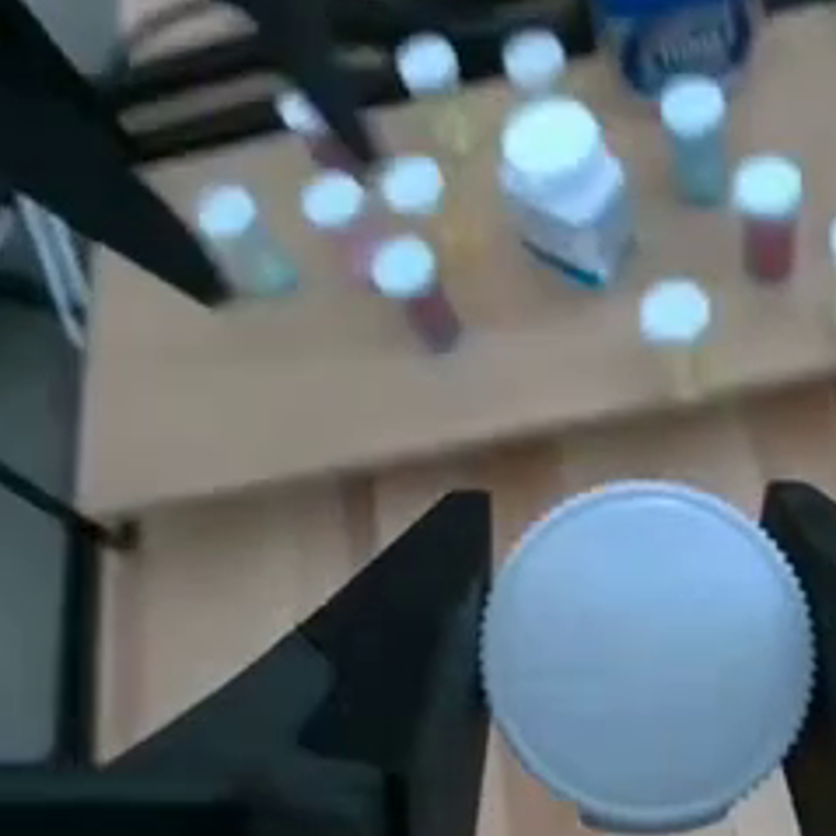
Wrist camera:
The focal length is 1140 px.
true length of the bottle at x=568, y=204 - 3 in.
camera-to-bottle at x=568, y=204 distance - 18 in.
depth at the white cap at x=645, y=641 - 3 in.
the bottle at x=568, y=204 - width - 2 in.
